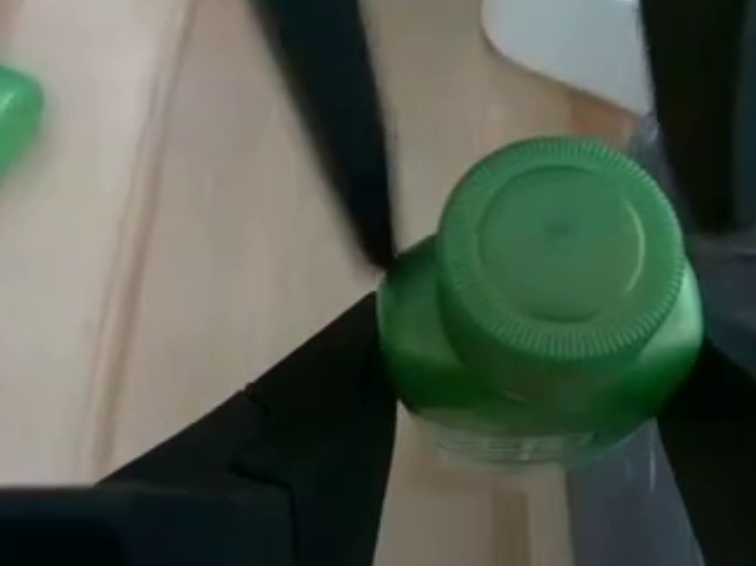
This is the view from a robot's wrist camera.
**Question:** Quick check: the green cap at <536, 290> wider than 6 cm? Reply YES or NO.
**Answer:** NO

**Question:** Estimate the distance from the camera to the green cap at <536, 290>.
**Answer:** 7.5 cm

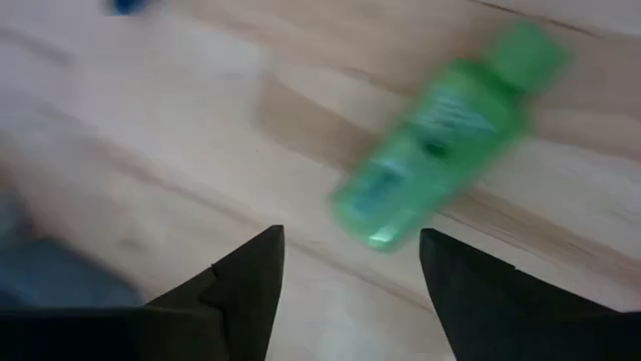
**Question:** Estimate the distance from the camera to the green bottle at <440, 131>.
**Answer:** 11.0 cm

